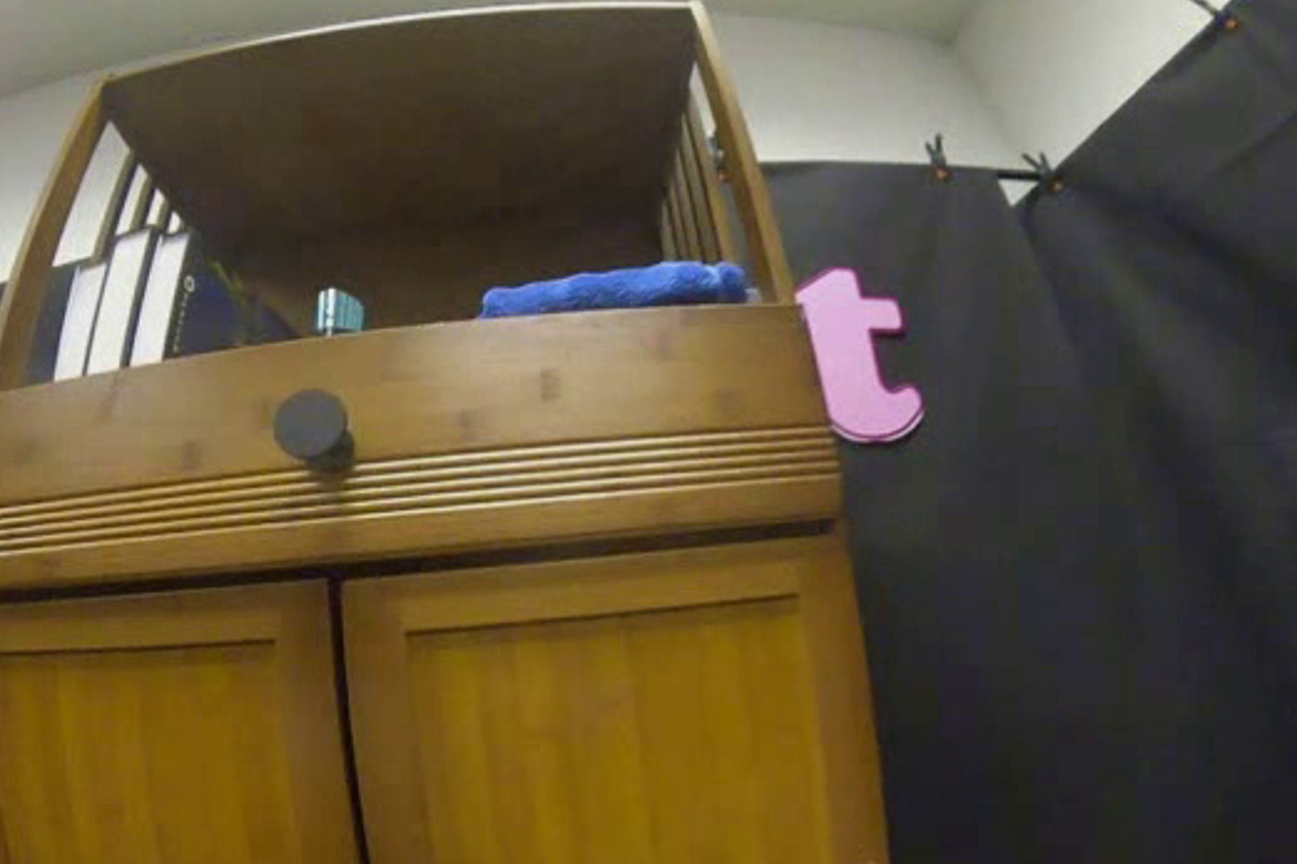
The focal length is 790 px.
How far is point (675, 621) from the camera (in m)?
0.422
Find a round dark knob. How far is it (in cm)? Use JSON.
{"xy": [314, 429], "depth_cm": 39.3}
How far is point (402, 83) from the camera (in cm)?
65.0
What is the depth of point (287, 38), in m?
0.559
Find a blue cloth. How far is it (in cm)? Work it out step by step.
Position in the image: (670, 285)
Edges: (485, 296), (746, 278)
Span in pixels = √((746 − 485)² + (296 − 278)²) = 262 px
True span ≈ 17.6 cm
Distance = focal length × true span / span in pixels = 790 × 17.6 / 262 = 53.1 cm
